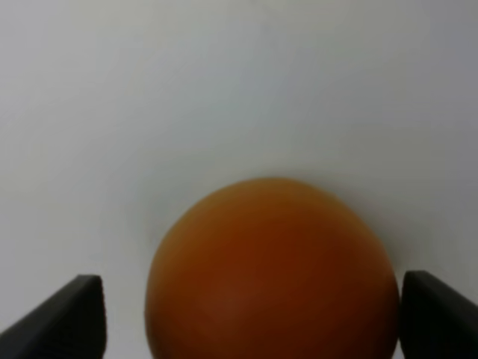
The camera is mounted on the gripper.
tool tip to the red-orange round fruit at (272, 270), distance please It's 22 millimeters.
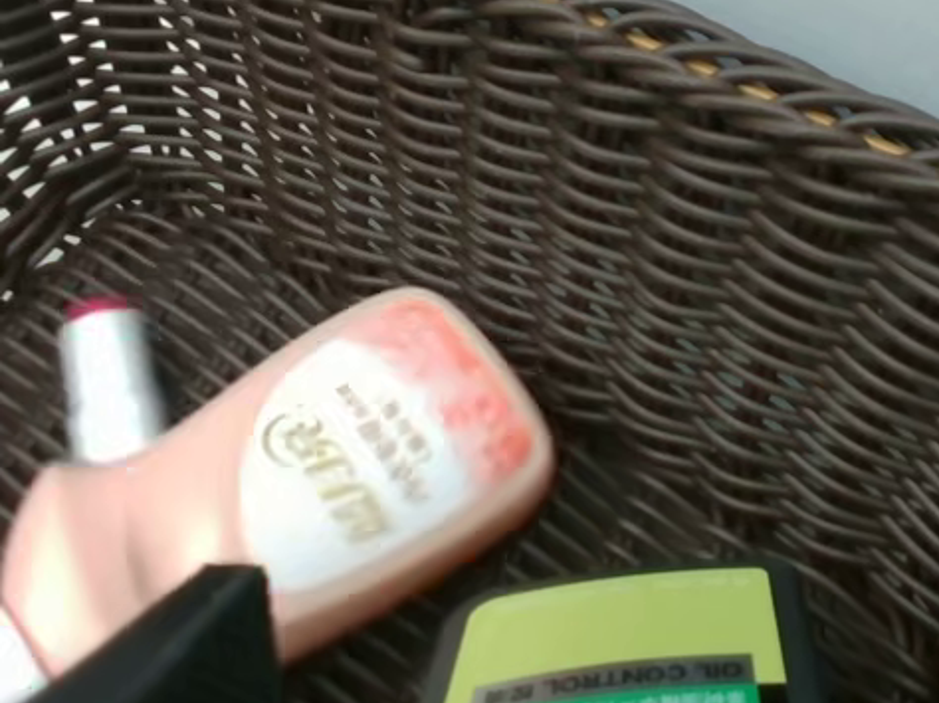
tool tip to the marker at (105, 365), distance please It's 186 millimeters.
